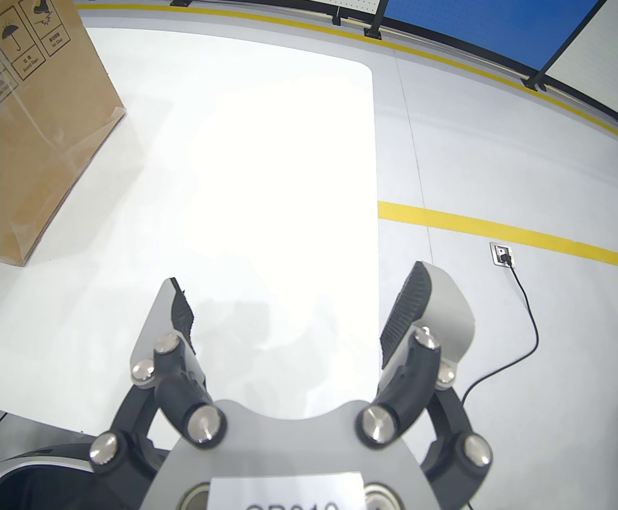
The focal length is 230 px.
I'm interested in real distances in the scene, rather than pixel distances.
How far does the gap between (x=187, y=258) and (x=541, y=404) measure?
50.76 inches

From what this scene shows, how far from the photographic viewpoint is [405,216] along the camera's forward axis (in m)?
1.038

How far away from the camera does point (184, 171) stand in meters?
0.276

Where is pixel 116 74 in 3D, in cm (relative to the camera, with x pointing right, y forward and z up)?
(-28.7, 33.1, 27.8)

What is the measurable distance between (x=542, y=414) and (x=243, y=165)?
129.7 centimetres

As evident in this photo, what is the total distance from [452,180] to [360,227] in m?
1.183

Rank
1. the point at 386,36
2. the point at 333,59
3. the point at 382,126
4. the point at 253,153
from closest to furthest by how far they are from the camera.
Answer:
the point at 253,153, the point at 333,59, the point at 382,126, the point at 386,36

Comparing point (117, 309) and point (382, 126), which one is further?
point (382, 126)

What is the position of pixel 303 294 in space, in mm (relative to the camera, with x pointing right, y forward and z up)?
(1, 235, -42)

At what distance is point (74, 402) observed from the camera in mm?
176

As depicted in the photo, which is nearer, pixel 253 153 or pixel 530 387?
pixel 253 153

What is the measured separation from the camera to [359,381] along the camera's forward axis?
208mm

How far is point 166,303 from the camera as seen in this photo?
3.89 inches

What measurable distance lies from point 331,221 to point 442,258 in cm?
90.6

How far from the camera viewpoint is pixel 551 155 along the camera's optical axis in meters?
1.417

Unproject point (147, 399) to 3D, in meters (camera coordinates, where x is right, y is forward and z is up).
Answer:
(-0.050, 0.074, -0.047)

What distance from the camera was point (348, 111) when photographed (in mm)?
358

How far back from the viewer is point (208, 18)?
154.1 cm

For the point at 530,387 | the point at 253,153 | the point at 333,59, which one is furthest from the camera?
the point at 530,387

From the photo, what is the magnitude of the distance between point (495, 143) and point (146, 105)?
1.817m

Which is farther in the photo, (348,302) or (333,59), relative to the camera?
(333,59)

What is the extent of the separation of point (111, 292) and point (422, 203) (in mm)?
1169

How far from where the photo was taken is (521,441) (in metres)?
0.733
